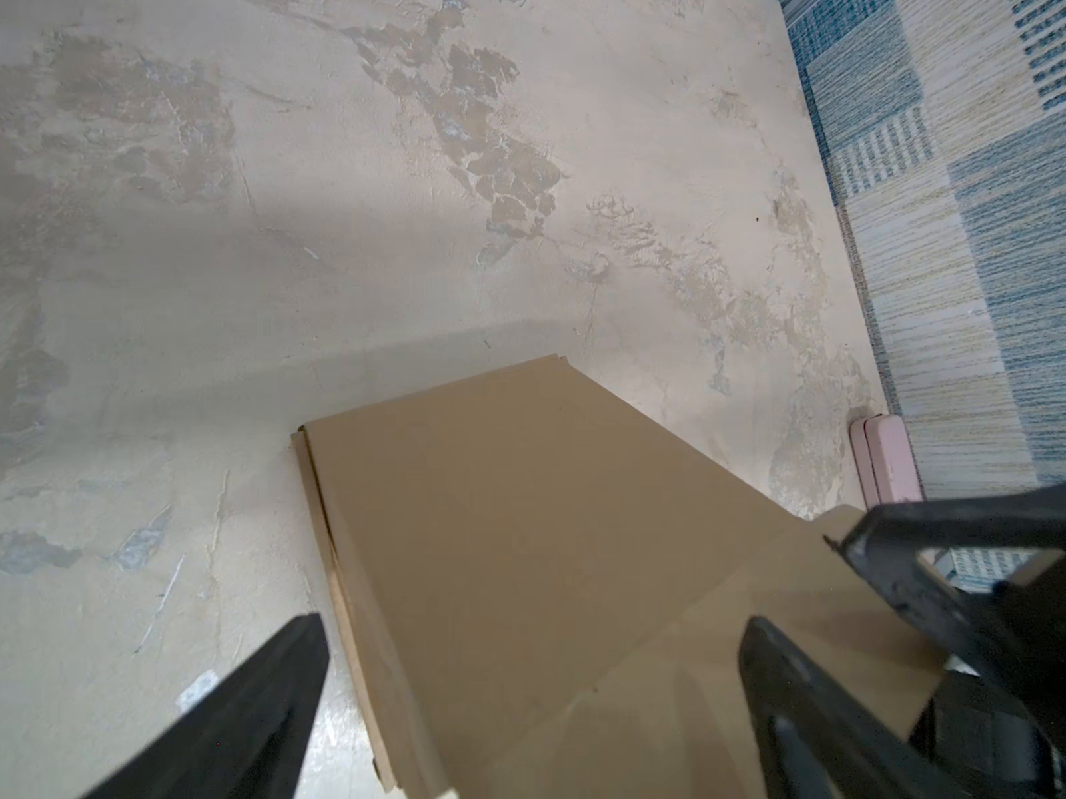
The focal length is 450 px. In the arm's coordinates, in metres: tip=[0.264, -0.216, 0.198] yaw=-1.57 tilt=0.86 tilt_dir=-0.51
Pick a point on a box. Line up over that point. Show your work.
Box: at (526, 511)
Spot straight below the gripper: (372, 562)
Offset right in the picture ~ 0.033 m
Offset up in the picture ~ 0.025 m
Picture right, in the arm's axes = (cos(yaw), sin(yaw)) = (cos(-1.57), sin(-1.57)) = (0.001, -1.000)
Picture up, in the arm's axes = (-sin(yaw), cos(yaw)) = (1.000, 0.001)
Move = offset right * picture right + offset up * picture up = 0.033 * (0.001, -1.000) + 0.025 * (1.000, 0.001) = (0.025, -0.033) m
Target = tip + move = (0.264, -0.216) + (0.025, -0.033) = (0.289, -0.249) m
Distance to move = sqrt(0.025**2 + (-0.033)**2) = 0.041 m
Lined up to begin with (within 0.02 m)? 0.041 >= 0.02, so no
